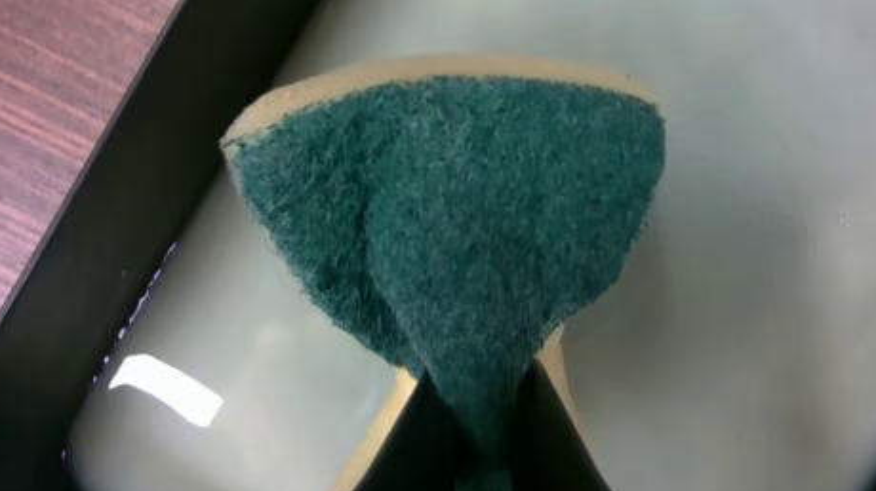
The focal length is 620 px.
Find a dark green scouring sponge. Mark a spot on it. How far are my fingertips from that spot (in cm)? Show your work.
Where the fingertips would meet: at (482, 393), depth ≈ 9.5 cm
Dark green scouring sponge: at (446, 176), depth ≈ 7.8 cm
Ahead = object depth − fingertip depth = 7.8 − 9.5 = -1.7 cm
Right of the fingertips ≈ -0.4 cm
Down from the fingertips ≈ -3.4 cm
Total distance = √(ahead² + right² + down²) = √((-1.7)² + (-0.4)² + (-3.4)²) = 3.8 cm
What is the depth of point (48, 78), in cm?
14.0
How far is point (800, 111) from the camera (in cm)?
14.2
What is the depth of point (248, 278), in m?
0.142
